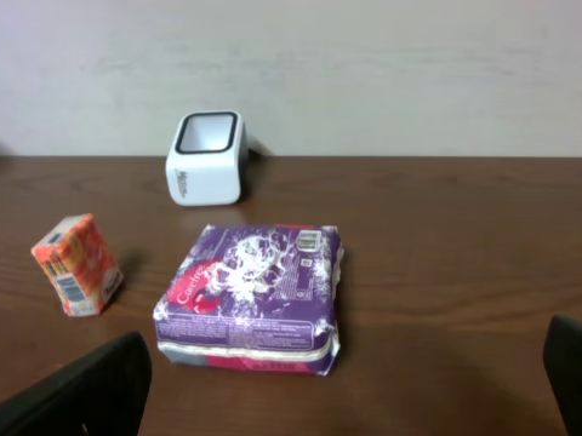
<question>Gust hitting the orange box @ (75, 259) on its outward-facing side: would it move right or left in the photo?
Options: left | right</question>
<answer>right</answer>
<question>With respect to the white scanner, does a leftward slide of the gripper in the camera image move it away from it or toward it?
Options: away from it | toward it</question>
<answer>toward it</answer>
